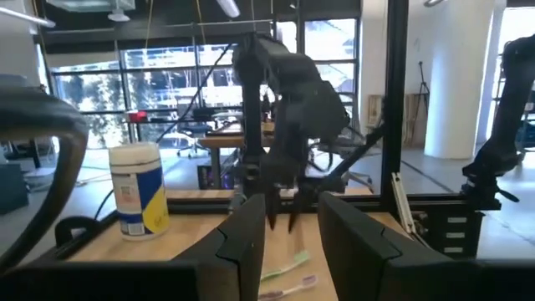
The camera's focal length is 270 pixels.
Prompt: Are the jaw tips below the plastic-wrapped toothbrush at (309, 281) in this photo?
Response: no

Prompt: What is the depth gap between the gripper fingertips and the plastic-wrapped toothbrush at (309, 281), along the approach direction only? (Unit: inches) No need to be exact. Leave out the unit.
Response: 10

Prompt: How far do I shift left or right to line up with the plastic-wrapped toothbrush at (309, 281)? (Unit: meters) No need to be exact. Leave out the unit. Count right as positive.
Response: 0.06

